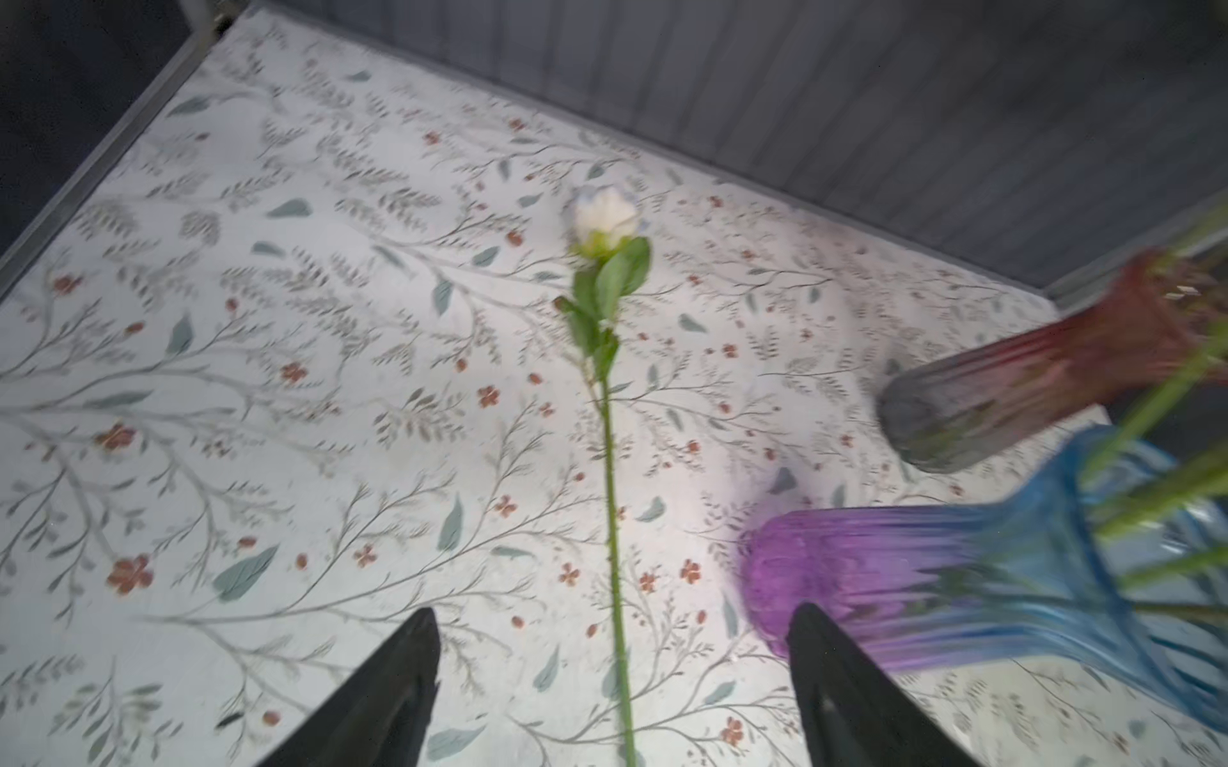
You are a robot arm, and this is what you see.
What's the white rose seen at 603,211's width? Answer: 5.9 cm
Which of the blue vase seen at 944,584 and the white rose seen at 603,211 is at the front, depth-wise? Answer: the blue vase
